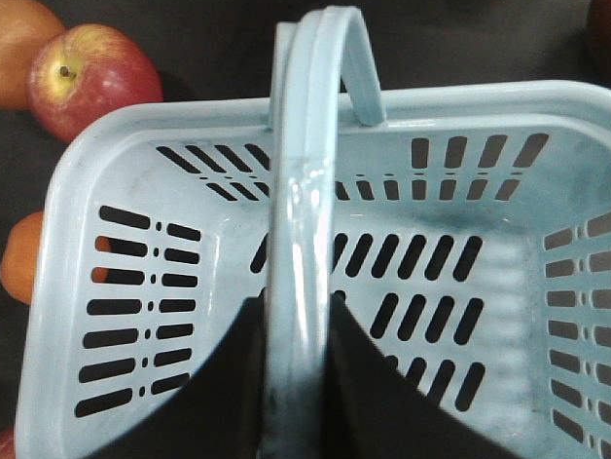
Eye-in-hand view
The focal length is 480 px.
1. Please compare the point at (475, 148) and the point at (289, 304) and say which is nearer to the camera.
The point at (289, 304).
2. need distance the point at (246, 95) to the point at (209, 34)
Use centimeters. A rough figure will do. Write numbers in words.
Seven centimetres.
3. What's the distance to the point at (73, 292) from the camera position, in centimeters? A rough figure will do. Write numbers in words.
Twenty-three centimetres.
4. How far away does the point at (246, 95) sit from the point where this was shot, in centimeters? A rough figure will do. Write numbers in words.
Forty centimetres.
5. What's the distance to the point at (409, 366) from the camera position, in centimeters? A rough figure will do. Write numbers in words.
Thirty-one centimetres.
